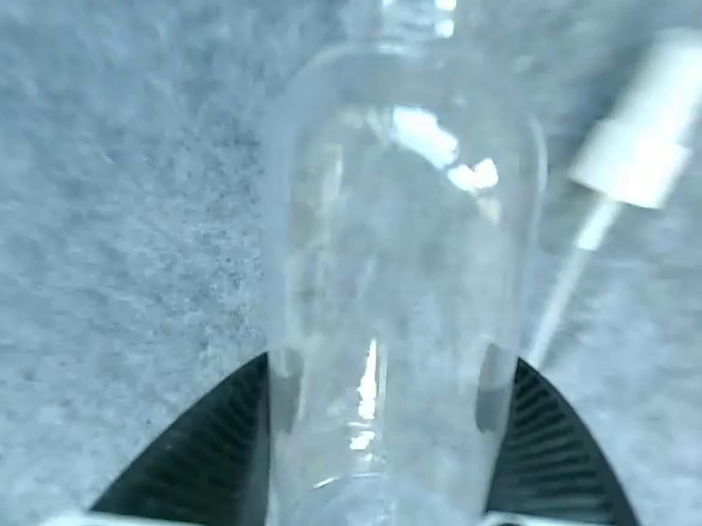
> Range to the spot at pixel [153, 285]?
approx. 17.9 centimetres
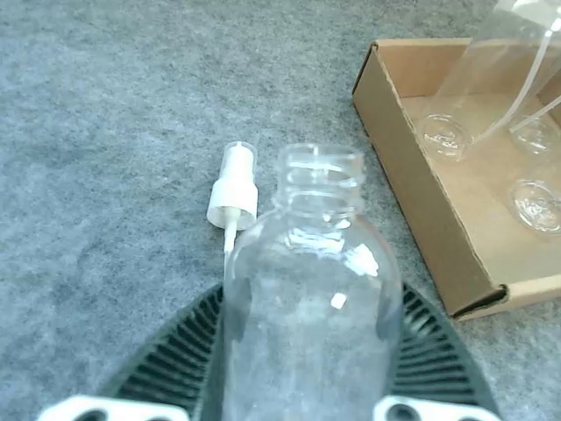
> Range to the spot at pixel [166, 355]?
approx. 9.4 centimetres
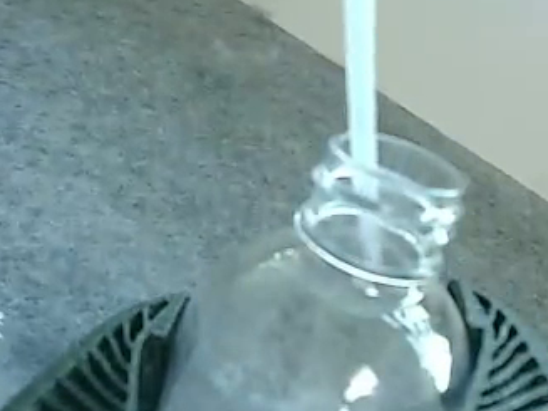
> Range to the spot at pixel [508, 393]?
approx. 9.8 centimetres
